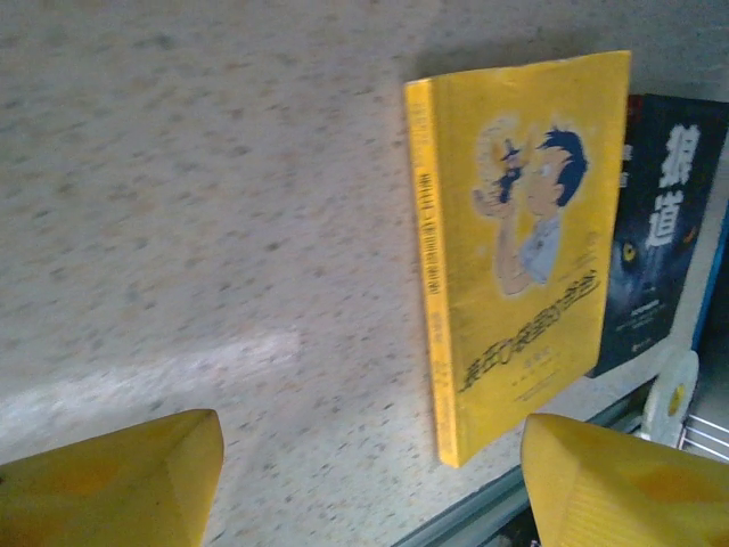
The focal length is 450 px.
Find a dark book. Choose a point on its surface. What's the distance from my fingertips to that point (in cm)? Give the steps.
Where the fingertips would meet: at (370, 435), depth ≈ 9.3 cm
Dark book: at (674, 136), depth ≈ 31.9 cm
Forward = object depth − fingertip depth = 31.9 − 9.3 = 22.6 cm
Right of the fingertips ≈ 22.4 cm
Down from the fingertips ≈ -13.4 cm
Total distance = √(forward² + right² + down²) = √(22.6² + 22.4² + (-13.4)²) = 34.5 cm
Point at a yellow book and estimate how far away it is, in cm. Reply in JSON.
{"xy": [517, 145], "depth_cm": 21.5}
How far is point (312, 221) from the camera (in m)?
0.175
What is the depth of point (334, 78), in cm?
16.5
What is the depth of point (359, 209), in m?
0.187
